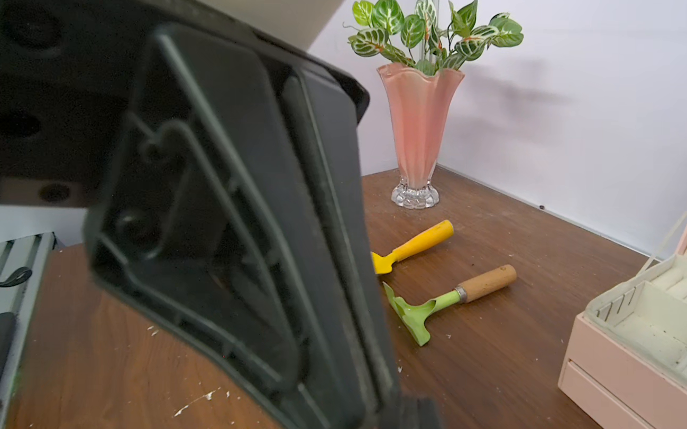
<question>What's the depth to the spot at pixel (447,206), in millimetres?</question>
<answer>662</answer>
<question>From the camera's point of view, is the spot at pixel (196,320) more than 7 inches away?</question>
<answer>no</answer>
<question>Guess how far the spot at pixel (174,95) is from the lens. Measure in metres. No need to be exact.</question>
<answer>0.08</answer>
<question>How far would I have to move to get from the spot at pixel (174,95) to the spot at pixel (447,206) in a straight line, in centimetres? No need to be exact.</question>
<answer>63</answer>
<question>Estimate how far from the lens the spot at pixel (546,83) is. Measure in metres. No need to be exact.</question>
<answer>0.58</answer>
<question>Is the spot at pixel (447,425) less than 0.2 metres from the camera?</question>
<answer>no</answer>
